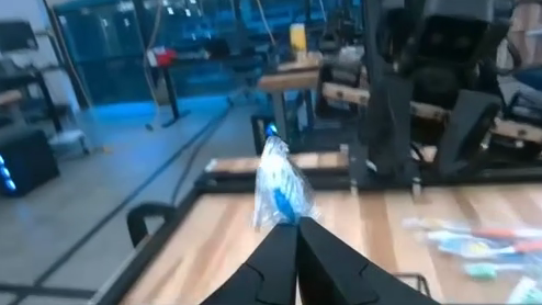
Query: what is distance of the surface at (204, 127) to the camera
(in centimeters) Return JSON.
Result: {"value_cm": 438.9}
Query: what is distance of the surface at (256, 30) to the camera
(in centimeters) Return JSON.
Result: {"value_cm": 432.4}
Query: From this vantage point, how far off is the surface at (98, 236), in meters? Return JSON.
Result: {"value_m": 2.354}
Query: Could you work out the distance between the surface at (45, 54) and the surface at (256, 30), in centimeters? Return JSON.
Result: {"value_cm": 250.9}
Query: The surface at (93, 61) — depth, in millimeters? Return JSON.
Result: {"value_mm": 4856}
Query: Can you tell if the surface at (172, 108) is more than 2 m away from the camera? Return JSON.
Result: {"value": true}
